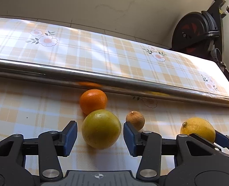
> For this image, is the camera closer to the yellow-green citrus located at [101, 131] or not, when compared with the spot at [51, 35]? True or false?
True.
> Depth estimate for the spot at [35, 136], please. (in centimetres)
About 18.5 cm from the camera.
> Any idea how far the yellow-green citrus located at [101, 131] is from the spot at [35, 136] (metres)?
About 0.084 m.
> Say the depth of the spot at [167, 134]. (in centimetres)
Roughly 26.1 cm from the viewpoint.
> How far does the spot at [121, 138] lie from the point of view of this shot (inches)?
I'd say 9.0 in.
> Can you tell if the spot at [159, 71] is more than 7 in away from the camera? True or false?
True.
